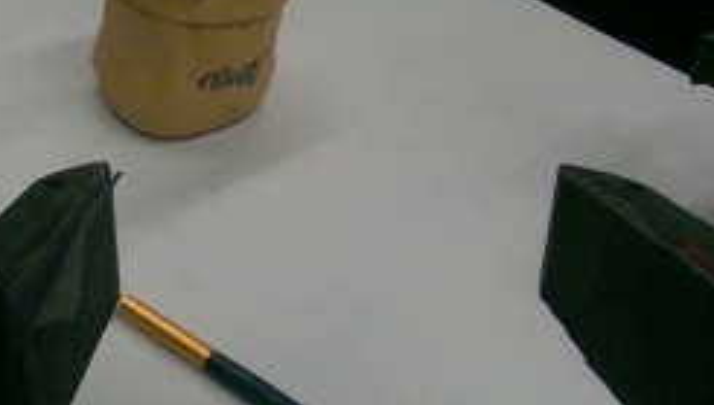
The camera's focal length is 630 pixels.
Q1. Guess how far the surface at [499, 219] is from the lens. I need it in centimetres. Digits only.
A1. 30.9

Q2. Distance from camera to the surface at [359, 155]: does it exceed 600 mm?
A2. No

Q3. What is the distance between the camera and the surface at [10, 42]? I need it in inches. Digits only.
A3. 11.9

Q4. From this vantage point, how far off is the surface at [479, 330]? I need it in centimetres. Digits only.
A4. 25.5

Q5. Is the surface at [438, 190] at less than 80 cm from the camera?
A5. Yes

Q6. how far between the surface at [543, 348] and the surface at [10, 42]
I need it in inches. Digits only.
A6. 11.4

